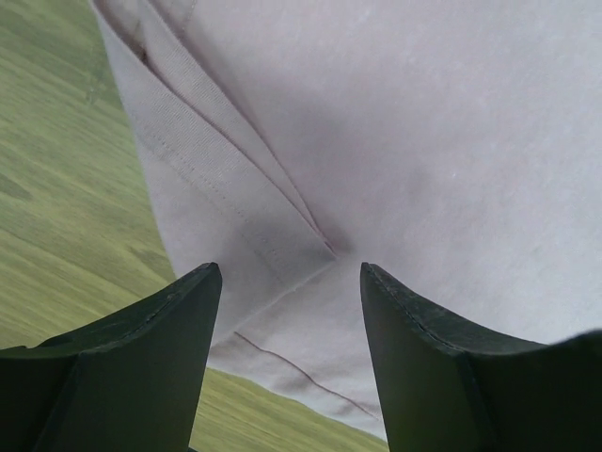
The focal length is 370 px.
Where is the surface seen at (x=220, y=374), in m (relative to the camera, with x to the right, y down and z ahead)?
(-0.045, 0.077, 0.198)

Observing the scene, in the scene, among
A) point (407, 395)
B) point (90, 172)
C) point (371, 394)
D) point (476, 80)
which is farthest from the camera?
point (371, 394)

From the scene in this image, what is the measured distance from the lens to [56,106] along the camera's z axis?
0.487 ft

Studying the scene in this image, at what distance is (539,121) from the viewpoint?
0.449 ft

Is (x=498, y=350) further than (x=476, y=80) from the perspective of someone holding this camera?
No

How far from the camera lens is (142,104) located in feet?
0.476

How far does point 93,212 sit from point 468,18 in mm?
170

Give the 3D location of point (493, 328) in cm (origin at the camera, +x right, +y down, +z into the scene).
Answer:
(9.0, 4.6, 17.3)

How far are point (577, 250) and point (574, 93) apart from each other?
6.5cm

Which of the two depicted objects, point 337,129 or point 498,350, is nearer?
point 498,350

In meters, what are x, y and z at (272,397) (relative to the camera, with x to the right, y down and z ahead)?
(-0.017, 0.092, 0.202)

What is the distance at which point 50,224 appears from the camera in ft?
0.555

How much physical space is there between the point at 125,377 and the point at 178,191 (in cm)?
9.8

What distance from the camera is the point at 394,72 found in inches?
5.29

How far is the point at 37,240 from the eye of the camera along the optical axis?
0.173 m

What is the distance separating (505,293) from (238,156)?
0.435 feet

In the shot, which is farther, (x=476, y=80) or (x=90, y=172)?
(x=90, y=172)

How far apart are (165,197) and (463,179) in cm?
12.5

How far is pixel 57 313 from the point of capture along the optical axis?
0.620 ft

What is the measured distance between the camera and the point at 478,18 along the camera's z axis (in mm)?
126

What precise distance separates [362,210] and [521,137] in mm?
66

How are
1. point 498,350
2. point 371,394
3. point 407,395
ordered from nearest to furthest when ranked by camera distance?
point 498,350 < point 407,395 < point 371,394

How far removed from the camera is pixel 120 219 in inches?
6.52
